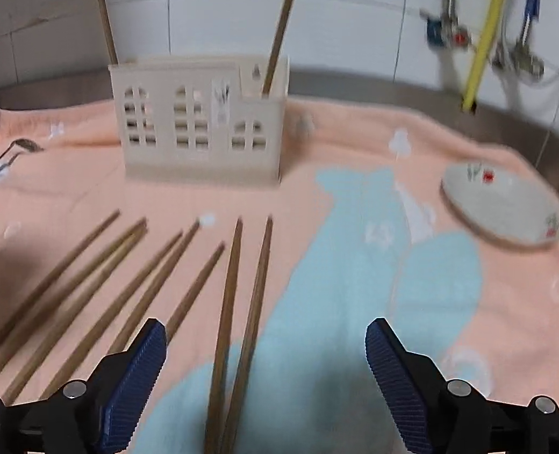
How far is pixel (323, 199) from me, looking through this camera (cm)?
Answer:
37.1 cm.
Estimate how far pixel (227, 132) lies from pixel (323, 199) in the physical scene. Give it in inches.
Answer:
5.1 in.
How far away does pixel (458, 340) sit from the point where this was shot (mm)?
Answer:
222 mm.
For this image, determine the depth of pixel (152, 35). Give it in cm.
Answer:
40.6 cm.
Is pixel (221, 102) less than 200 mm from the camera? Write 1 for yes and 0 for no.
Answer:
0
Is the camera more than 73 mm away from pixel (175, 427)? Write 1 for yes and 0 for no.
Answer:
1
